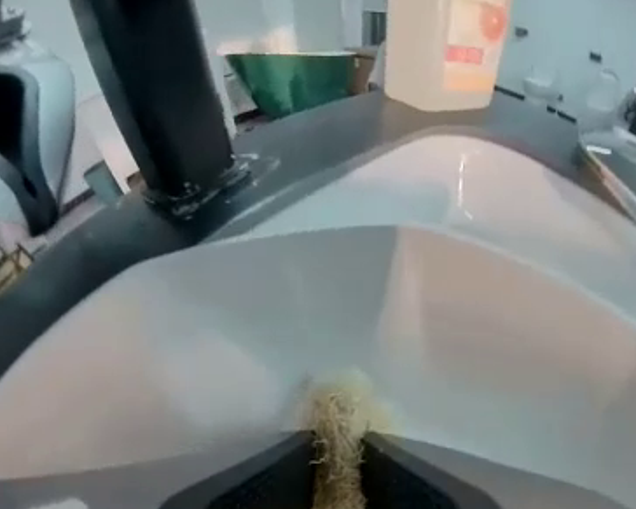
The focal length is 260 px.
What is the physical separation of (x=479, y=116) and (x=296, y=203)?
0.673 ft

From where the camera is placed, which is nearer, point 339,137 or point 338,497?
point 338,497

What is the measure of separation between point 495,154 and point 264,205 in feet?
0.641

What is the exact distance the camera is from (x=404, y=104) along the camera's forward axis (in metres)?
0.227

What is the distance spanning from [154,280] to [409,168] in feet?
0.555

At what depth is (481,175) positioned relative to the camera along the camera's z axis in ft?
0.635

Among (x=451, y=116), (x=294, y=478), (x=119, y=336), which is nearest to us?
(x=294, y=478)

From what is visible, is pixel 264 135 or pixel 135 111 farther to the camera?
pixel 264 135

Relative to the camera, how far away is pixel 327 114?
0.694 feet

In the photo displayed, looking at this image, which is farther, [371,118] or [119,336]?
[371,118]

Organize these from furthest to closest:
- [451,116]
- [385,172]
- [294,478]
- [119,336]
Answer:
[451,116] → [385,172] → [119,336] → [294,478]

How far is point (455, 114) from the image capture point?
0.695ft

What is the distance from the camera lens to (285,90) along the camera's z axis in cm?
196.9

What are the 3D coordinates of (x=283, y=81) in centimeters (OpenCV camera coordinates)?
(-27.3, -133.6, 190.6)

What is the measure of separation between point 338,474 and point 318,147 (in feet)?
0.589

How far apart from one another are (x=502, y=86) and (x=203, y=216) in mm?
5129

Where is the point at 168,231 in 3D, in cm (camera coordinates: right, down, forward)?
(-7.3, -1.3, 12.3)

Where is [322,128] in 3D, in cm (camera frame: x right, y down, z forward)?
(0.2, -9.3, 19.1)

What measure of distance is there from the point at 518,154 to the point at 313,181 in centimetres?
18.2

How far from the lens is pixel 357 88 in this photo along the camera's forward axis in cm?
259.3

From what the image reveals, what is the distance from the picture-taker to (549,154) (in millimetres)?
175

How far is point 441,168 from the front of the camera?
0.194m

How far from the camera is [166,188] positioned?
0.129 metres
